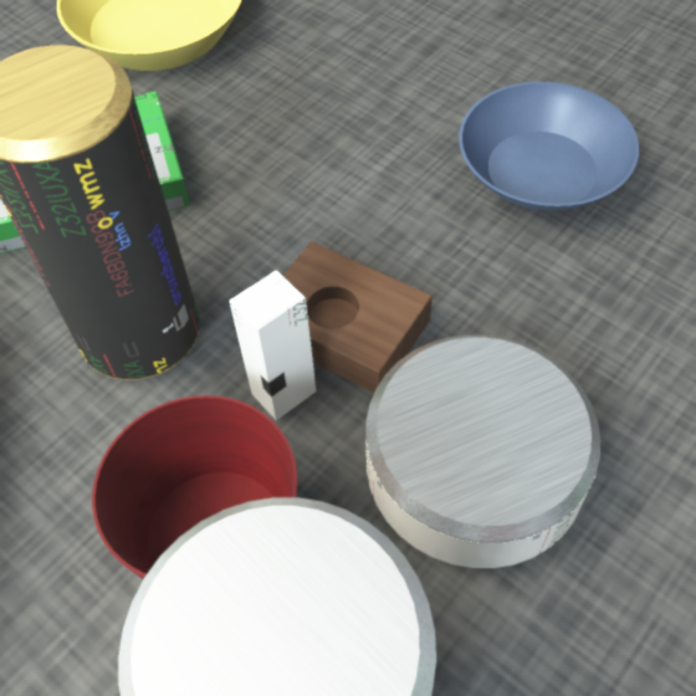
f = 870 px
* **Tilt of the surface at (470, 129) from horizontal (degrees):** 56
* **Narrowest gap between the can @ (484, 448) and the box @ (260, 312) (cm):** 3.0
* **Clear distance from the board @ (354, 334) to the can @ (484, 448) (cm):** 0.7
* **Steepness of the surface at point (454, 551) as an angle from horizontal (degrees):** 90
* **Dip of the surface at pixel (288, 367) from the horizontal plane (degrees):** 90
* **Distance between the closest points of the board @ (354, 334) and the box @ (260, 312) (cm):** 0.7
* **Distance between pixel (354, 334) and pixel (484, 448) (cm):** 7.8
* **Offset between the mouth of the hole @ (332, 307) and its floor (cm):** 0.9
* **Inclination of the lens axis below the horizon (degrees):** 56
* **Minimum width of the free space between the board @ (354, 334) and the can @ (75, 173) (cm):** 2.6
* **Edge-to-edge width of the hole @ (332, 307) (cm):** 2.2
